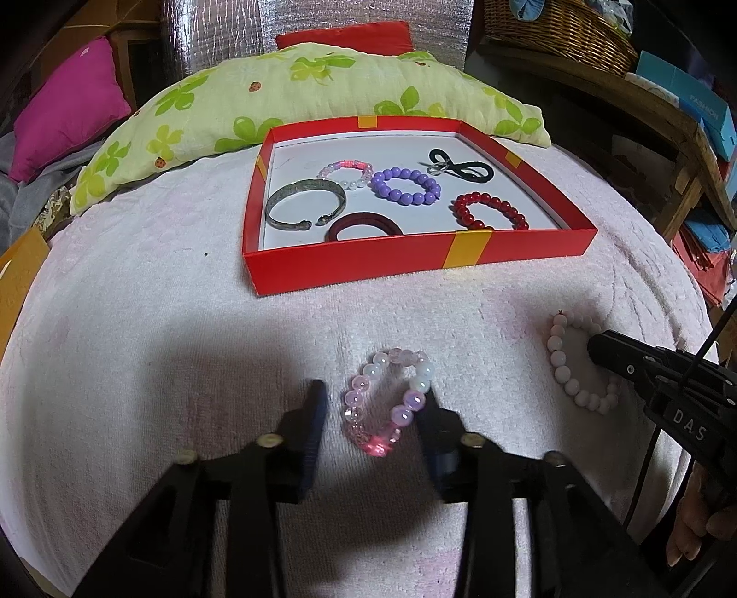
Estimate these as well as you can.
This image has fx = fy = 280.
Query: Need depth of the spot at (213, 256) from the camera.
1: 0.10 m 2: 0.18 m 3: 0.04 m 4: 0.06 m
Result: 2
Query: How much extra distance from the camera does the spot at (274, 117) have compared with the spot at (326, 343)?
1: 0.33 m 2: 0.16 m
Result: 2
Query: How far is the spot at (565, 112) from where the picture was taken?
1: 0.19 m 2: 0.62 m 3: 0.34 m
Result: 2
Query: At what distance from the camera does the spot at (144, 353) appear?
1: 0.13 m 2: 0.08 m
Result: 1
Query: Depth-wise, which is further back, the spot at (312, 278) or the spot at (531, 186)?
1: the spot at (531, 186) 2: the spot at (312, 278)
Result: 1
